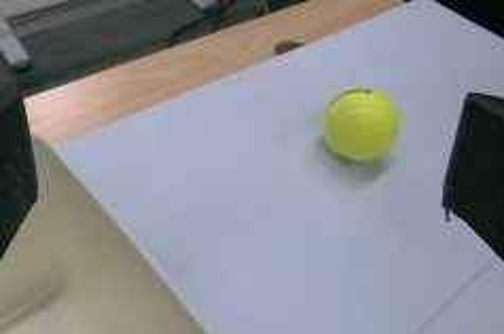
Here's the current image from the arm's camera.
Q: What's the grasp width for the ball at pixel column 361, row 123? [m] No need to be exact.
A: 0.06 meters
